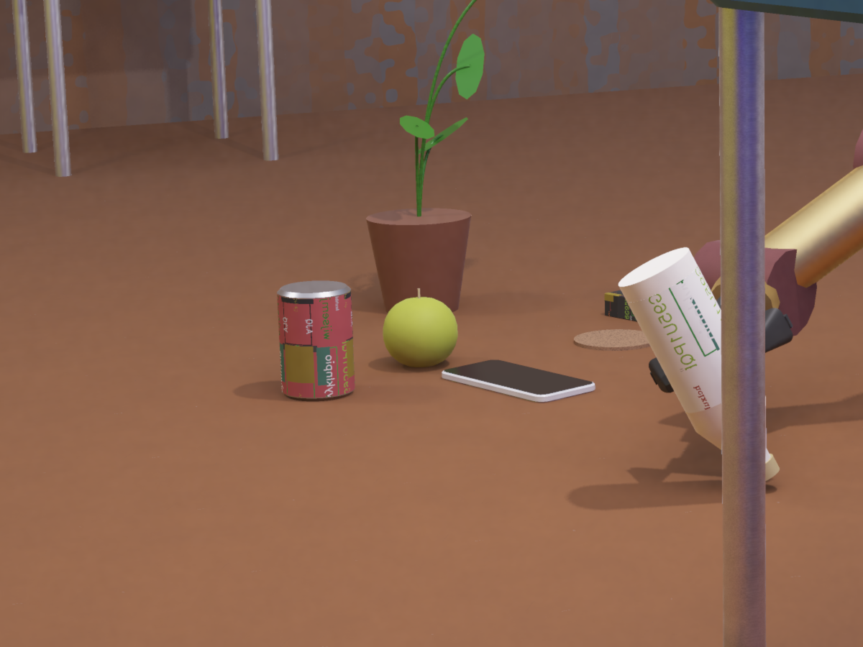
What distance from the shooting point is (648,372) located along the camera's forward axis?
2276mm

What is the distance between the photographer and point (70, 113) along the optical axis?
15.122ft

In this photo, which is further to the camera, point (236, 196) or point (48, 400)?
point (236, 196)

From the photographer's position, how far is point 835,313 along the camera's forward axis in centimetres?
253.1

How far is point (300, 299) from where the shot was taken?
2179 mm

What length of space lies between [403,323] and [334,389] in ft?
0.45

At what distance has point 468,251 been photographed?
3.02 metres

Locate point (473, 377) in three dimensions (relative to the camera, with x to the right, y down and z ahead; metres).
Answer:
(0.043, 0.054, 2.247)

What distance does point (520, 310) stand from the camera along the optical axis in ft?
8.57

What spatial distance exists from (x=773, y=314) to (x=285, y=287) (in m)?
0.57

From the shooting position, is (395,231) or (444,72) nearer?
(395,231)

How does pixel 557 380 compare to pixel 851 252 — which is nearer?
pixel 851 252

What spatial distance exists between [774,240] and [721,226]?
2.065ft

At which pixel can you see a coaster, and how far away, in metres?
(612,340), 2.414 metres

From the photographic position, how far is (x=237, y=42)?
15.411 ft

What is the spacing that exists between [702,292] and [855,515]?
0.712 ft

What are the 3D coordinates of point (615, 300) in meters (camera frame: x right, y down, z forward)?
(0.212, -0.026, 2.546)

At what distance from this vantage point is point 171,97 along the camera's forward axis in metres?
4.67

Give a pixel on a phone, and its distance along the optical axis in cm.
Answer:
[518,381], 222.2 cm
